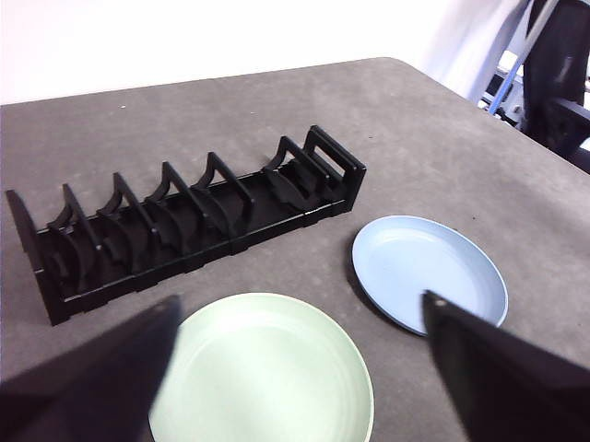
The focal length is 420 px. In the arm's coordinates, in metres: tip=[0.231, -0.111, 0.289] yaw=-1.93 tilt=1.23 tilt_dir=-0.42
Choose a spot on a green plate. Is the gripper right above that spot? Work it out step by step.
Green plate: pixel (262, 368)
Going straight down, the gripper lands: below the picture
Error right in the picture ≈ 0.009 m
Error up in the picture ≈ 0.136 m
Picture right, in the arm's axes = (cos(yaw), sin(yaw)) = (cos(-1.93), sin(-1.93)) = (-0.352, -0.936)
Picture up, in the arm's axes = (-sin(yaw), cos(yaw)) = (0.936, -0.352)
Move = error right × picture right + error up × picture up = 0.009 × (-0.352, -0.936) + 0.136 × (0.936, -0.352) = (0.124, -0.056) m
Goal = tip + move = (0.231, -0.111) + (0.124, -0.056) = (0.355, -0.167) m
Distance to move = √(0.124² + (-0.056)²) = 0.136 m
Lined up (within 0.02 m)? 0.136 ≥ 0.02, so no
